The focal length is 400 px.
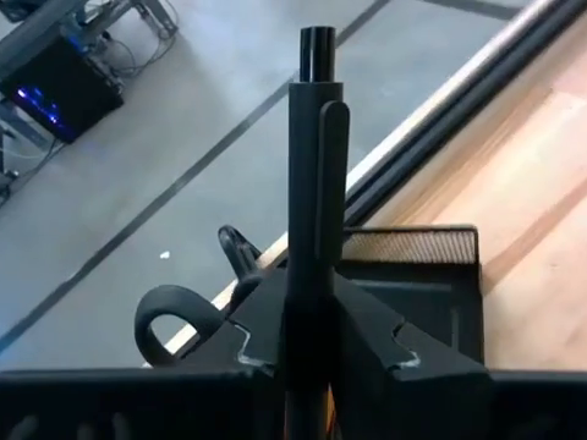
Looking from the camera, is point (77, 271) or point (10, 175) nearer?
point (77, 271)

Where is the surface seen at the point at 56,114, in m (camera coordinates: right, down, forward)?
(-1.470, -0.658, 2.386)

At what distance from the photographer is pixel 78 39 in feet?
7.854

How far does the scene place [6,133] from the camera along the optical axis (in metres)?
2.741

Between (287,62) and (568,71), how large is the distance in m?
1.885

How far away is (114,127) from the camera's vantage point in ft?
7.852

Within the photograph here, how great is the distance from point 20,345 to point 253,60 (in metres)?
1.820

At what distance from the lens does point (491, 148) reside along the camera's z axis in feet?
0.979

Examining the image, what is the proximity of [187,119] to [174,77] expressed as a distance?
0.482m

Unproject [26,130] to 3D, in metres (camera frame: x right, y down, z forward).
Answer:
(-1.774, -0.597, 2.537)

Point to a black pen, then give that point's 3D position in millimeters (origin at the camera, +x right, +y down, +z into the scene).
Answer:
(313, 183), at (4, -7, 79)

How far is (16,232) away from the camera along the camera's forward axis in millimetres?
2194

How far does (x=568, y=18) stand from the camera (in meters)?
0.330

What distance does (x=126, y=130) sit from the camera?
2.316 metres

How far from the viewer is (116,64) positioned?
2765mm

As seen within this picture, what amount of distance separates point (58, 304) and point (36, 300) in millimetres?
170

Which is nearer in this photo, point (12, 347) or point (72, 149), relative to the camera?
point (12, 347)

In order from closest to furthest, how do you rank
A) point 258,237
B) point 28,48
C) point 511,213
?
1. point 511,213
2. point 258,237
3. point 28,48
